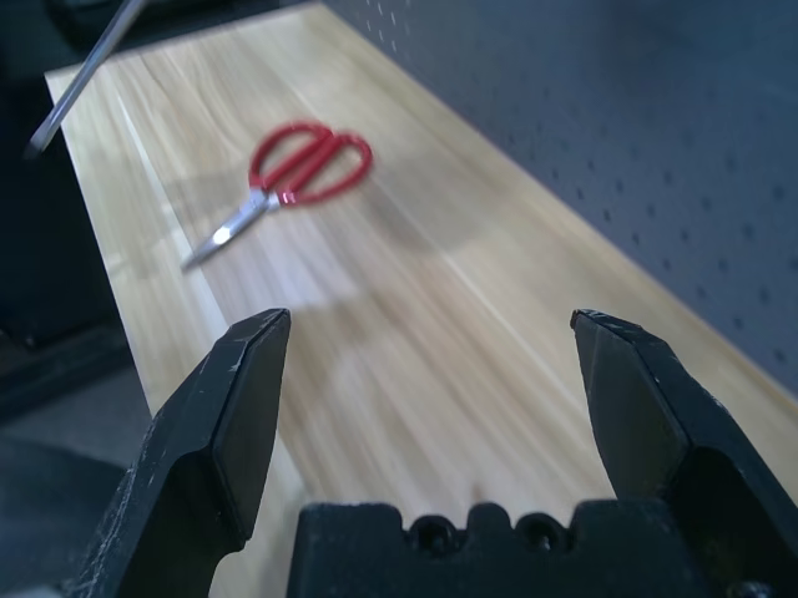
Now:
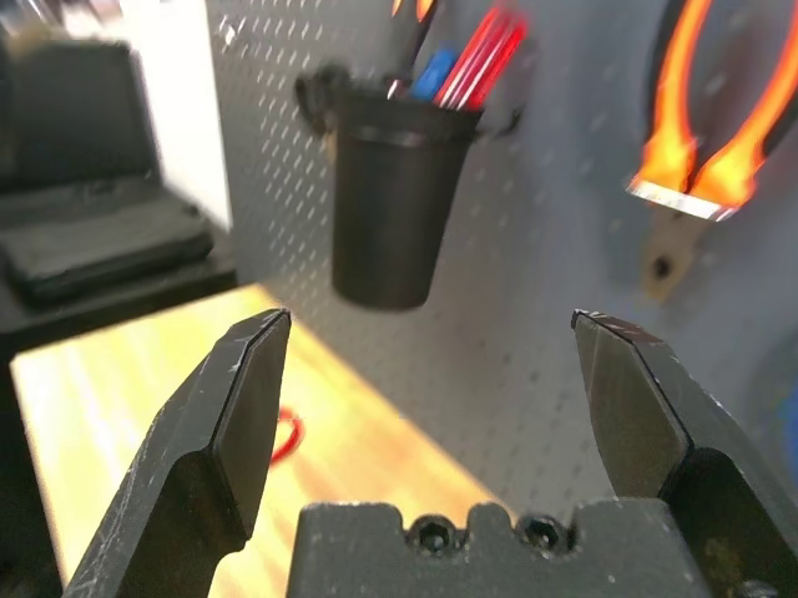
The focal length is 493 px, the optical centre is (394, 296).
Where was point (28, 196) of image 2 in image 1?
out of view
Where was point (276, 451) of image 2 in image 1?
[338, 184]
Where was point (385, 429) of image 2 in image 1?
[475, 167]
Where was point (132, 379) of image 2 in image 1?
[175, 103]
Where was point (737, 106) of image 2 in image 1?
out of view
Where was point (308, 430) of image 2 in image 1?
[378, 164]
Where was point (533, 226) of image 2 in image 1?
out of view
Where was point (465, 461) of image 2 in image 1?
[579, 203]
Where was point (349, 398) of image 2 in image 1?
[431, 131]
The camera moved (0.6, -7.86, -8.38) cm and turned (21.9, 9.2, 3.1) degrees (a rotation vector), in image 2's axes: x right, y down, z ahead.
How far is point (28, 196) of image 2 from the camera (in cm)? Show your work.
Same point in image 1: out of view, so can't triangulate
Estimated depth ≈ 113.2 cm
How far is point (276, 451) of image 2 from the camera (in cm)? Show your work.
Same point in image 1: (338, 184)
Lens distortion: small
Without the rotation = (338, 184) rotated by (-21.9, -9.2, -3.1) degrees = (255, 380)
Shift in y = 380 − 451 = -71 px
Pixels from centre = 380 − 296 = 84 px
Depth = (focal length × move down − pixels from centre × move ahead) ÷ shift = (493 × (-7.86) − 84 × (-8.38)) ÷ (-71) = (-3874.98 − (-703.92)) ÷ (-71) = -3171.06 ÷ (-71) = 44.7 cm
